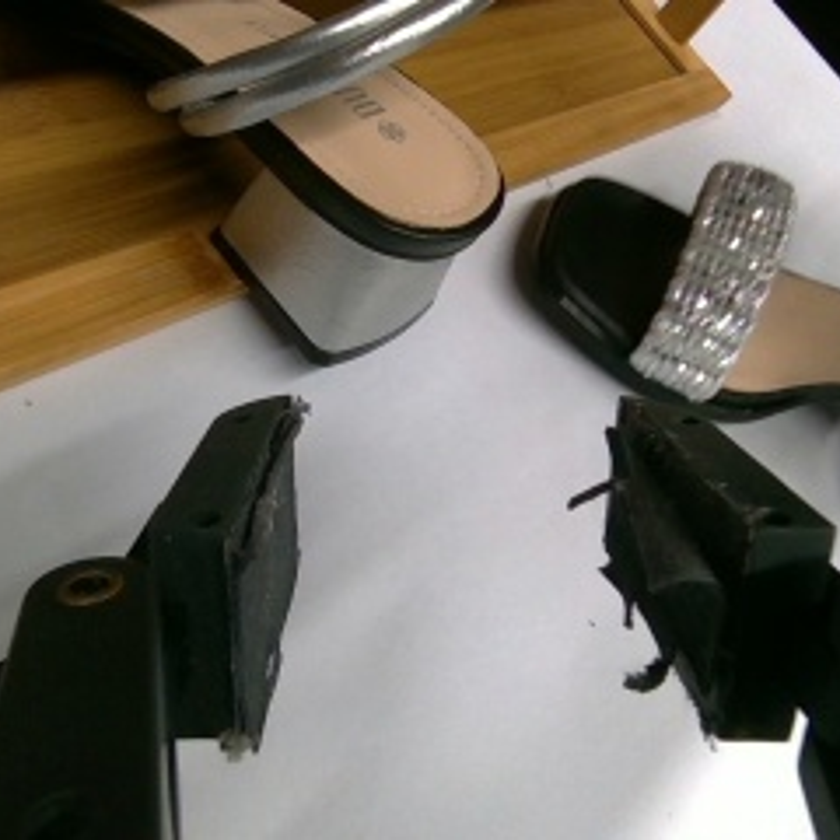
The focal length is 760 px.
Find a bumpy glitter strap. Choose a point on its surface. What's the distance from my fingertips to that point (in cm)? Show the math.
Where the fingertips would meet: pixel (456, 470), depth ≈ 11.4 cm
Bumpy glitter strap: pixel (705, 323), depth ≈ 24.3 cm
Forward = object depth - fingertip depth = 24.3 - 11.4 = 12.9 cm
Right of the fingertips ≈ 9.1 cm
Down from the fingertips ≈ -3.9 cm
Distance = √(forward² + right² + down²) = √(12.9² + 9.1² + (-3.9)²) = 16.3 cm
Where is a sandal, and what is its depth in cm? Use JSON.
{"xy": [372, 197], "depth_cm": 16.6}
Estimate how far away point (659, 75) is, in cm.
36.8
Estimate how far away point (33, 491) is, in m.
0.169
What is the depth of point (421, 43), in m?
0.132
